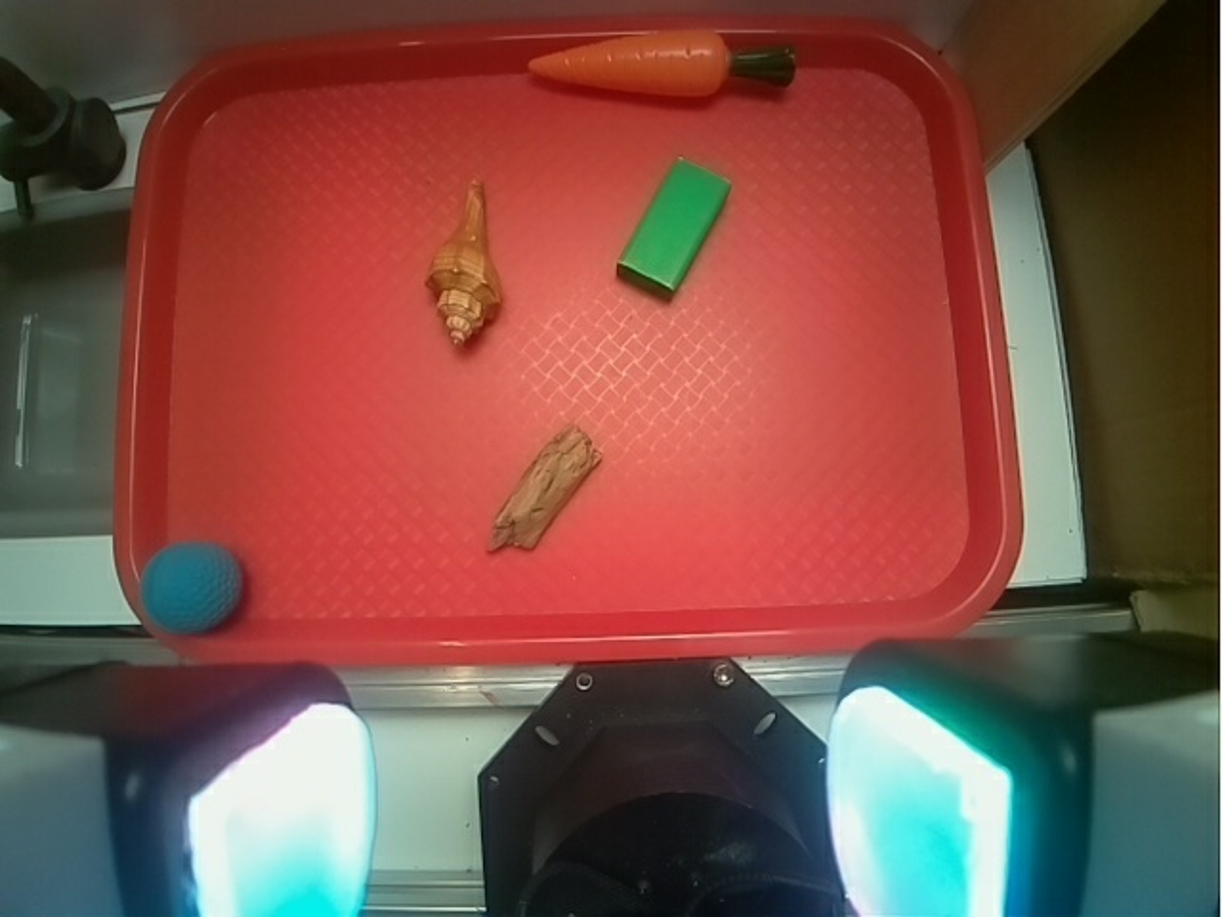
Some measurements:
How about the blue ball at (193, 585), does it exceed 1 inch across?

Yes

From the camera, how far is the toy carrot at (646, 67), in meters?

0.30

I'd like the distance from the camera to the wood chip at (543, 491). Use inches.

11

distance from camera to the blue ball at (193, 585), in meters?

0.27

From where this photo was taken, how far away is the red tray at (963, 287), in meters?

0.29

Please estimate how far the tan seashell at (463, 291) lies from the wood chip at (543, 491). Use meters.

0.09

